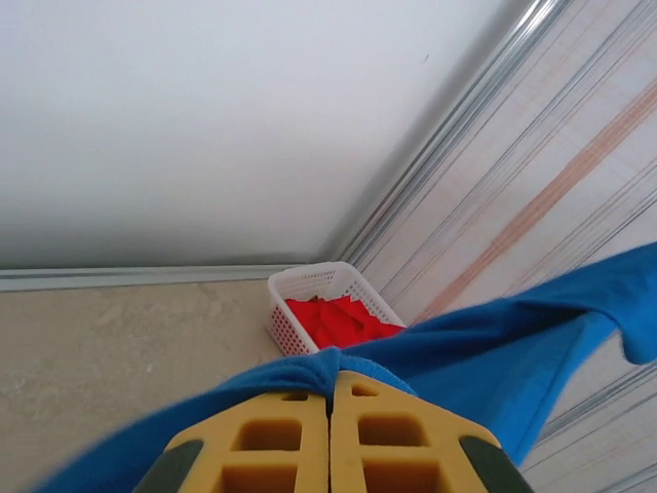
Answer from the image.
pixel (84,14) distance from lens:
45.4 centimeters.
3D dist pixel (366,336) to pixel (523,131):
48.8 centimeters.
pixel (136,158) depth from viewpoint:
61.8 centimeters.
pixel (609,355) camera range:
65.3 centimeters.
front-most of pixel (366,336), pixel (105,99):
Pixel (105,99).
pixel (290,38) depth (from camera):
60.1 centimeters.
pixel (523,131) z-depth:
75.6 centimeters.
